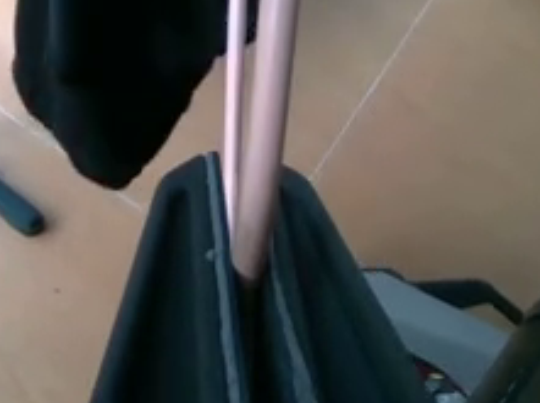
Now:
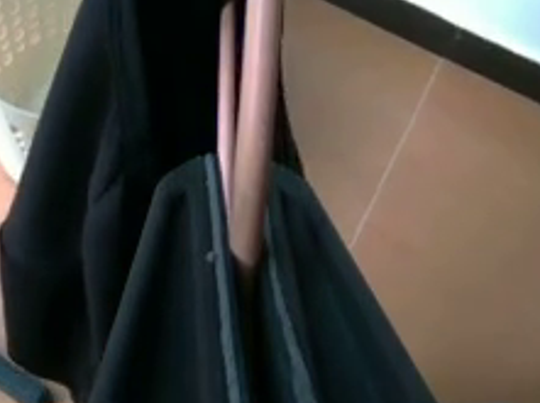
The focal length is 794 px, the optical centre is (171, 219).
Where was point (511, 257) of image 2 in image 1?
[522, 134]
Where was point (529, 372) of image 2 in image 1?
[517, 250]
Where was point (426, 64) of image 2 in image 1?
out of view
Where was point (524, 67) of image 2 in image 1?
out of view
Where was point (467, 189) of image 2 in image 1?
[490, 58]
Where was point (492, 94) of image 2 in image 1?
out of view
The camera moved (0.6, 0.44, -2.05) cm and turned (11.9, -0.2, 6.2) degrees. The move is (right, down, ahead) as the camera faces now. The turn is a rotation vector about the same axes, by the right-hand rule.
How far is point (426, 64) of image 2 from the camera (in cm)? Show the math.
Same point in image 1: out of view, so can't triangulate
Depth ≈ 149.6 cm
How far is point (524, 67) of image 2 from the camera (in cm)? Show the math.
Same point in image 1: out of view, so can't triangulate
Depth ≈ 142.5 cm
